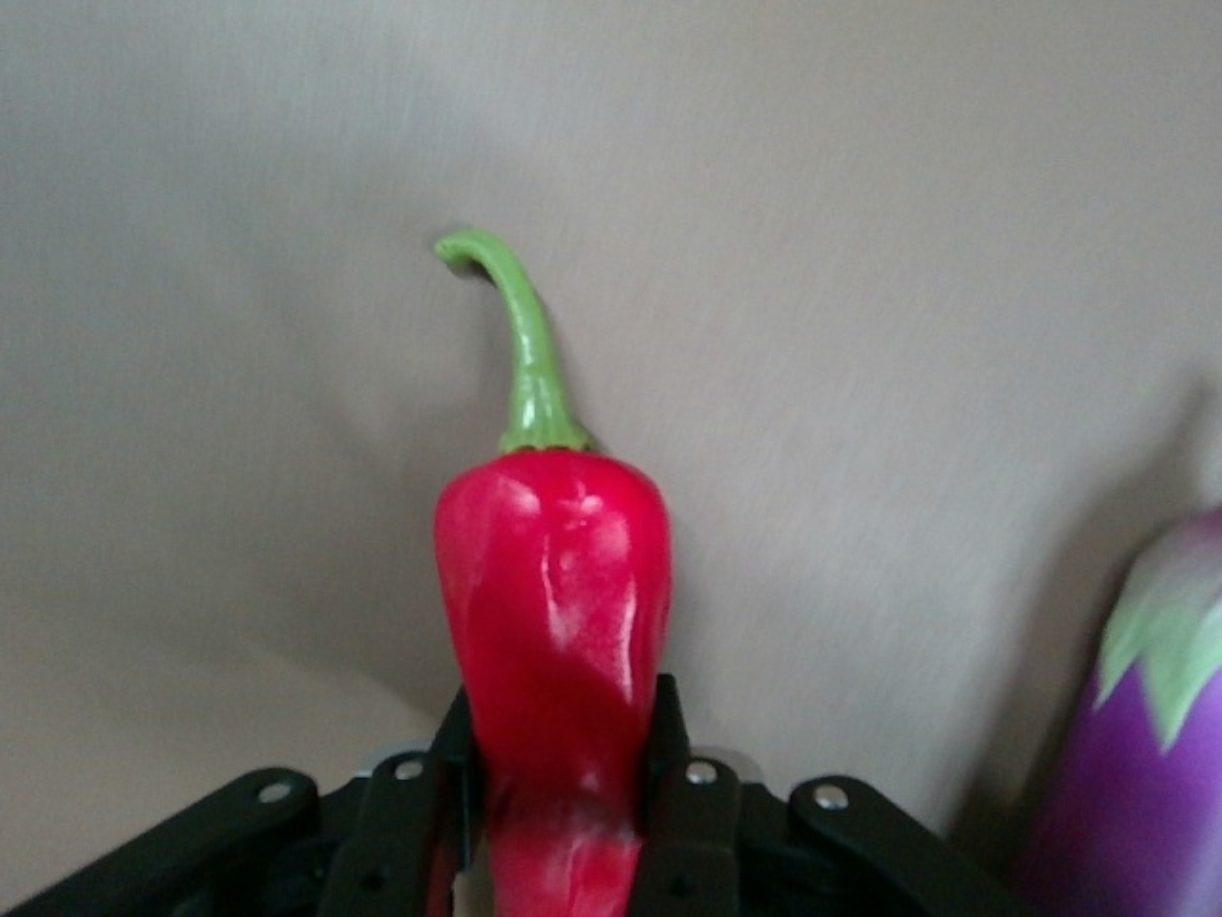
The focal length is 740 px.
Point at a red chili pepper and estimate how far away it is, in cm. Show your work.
Position in the image: (552, 612)
Edge pixels: (440, 574), (673, 574)
Size in pixels = 673 - 440 = 233 px
Real size ≈ 3.9 cm
Depth = focal length · real size / size in pixels = 740 · 3.9 / 233 = 12.4 cm
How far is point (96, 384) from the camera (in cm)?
14.9
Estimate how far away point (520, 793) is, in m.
0.122
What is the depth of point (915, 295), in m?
0.153
